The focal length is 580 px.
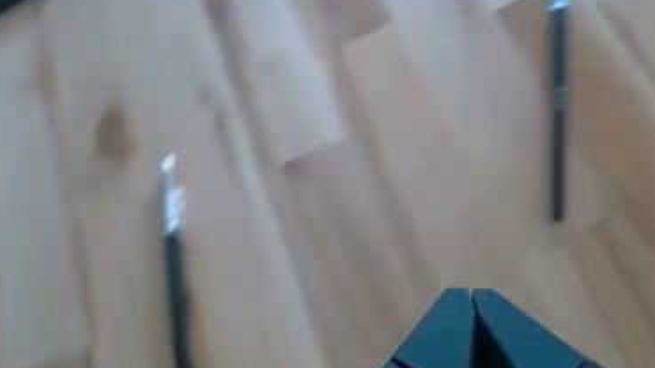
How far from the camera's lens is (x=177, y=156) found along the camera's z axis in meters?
0.294

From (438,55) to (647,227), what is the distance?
0.409 ft

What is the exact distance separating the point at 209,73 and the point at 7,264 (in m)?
0.131

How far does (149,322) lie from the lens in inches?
10.20

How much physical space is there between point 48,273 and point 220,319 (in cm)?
9.1

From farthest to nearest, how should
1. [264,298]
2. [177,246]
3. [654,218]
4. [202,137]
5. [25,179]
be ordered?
[25,179]
[202,137]
[177,246]
[264,298]
[654,218]

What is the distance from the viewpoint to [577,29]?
0.258 meters

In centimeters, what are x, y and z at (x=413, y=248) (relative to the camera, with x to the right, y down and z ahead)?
(3.6, 2.7, 23.7)

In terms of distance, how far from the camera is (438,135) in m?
0.256

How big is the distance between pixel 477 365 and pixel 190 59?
0.270m

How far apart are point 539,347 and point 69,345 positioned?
0.242m

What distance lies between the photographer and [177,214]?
0.278 m

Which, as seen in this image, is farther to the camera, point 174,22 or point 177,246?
point 174,22

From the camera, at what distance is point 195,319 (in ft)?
0.830

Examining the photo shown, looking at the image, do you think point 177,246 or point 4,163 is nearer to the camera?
point 177,246

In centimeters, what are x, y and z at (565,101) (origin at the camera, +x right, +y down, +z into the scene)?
(10.4, -3.6, 24.2)

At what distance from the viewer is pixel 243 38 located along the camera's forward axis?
315mm

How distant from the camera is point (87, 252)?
0.935 ft

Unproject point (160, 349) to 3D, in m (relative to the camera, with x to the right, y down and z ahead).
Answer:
(-0.069, 0.070, 0.252)

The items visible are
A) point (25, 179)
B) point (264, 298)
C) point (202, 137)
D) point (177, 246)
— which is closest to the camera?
point (264, 298)

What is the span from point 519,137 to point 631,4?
88 millimetres

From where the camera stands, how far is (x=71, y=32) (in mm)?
354

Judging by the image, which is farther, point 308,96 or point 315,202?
point 308,96
